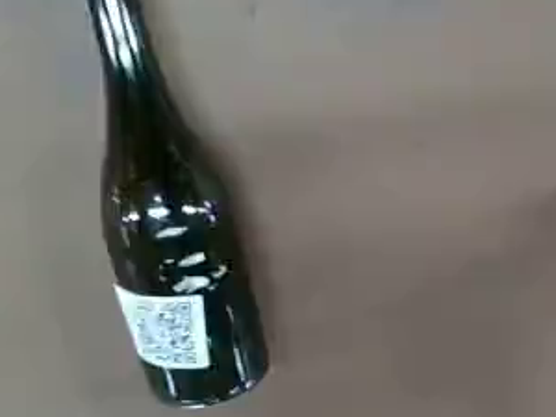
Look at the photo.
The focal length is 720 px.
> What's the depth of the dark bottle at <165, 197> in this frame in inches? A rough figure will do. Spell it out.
Eighteen inches.
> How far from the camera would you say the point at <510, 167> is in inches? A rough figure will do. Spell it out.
Twenty-one inches.
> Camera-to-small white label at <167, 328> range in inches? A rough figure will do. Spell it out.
Eighteen inches.
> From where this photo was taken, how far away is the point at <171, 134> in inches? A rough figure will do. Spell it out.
Eighteen inches.
